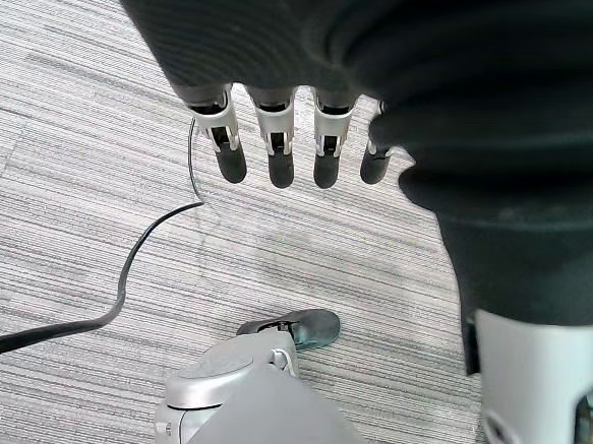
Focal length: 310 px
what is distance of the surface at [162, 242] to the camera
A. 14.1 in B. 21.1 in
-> B. 21.1 in
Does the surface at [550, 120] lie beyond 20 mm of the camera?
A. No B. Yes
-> B. Yes
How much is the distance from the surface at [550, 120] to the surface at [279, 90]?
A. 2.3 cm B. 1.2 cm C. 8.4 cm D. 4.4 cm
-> C. 8.4 cm
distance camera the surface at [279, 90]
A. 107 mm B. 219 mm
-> A. 107 mm
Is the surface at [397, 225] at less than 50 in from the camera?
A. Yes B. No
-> A. Yes
